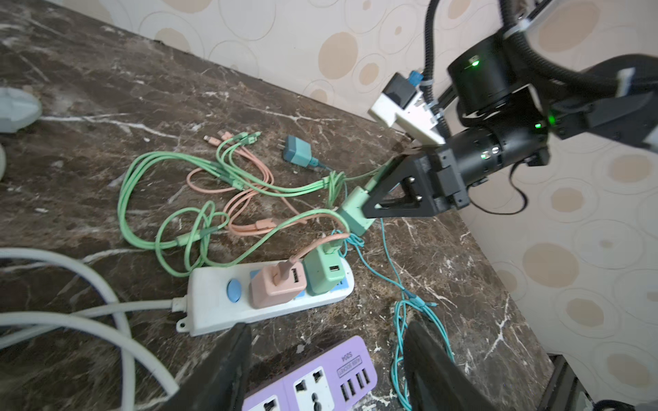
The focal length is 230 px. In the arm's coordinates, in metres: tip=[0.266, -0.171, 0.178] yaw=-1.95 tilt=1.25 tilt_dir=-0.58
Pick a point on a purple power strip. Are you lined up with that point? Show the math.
Purple power strip: pixel (334, 380)
Spot straight below the gripper: (222, 387)
Gap right in the image ≈ 0.097 m
Gap up in the image ≈ 0.006 m
Image right, in the arm's axes = (cos(yaw), sin(yaw)) = (cos(-1.95), sin(-1.95)) = (-0.370, -0.929)
Image up, in the arm's axes = (-sin(yaw), cos(yaw)) = (0.929, -0.370)
Move = gap right × image right + gap up × image up = 0.097 × (-0.370, -0.929) + 0.006 × (0.929, -0.370) = (-0.030, -0.092) m
New position = tip + move = (0.266, -0.171) + (-0.030, -0.092) = (0.236, -0.263) m
Distance to move = √((-0.030)² + (-0.092)²) = 0.097 m
Lined up (within 0.02 m)? 0.097 ≥ 0.02, so no
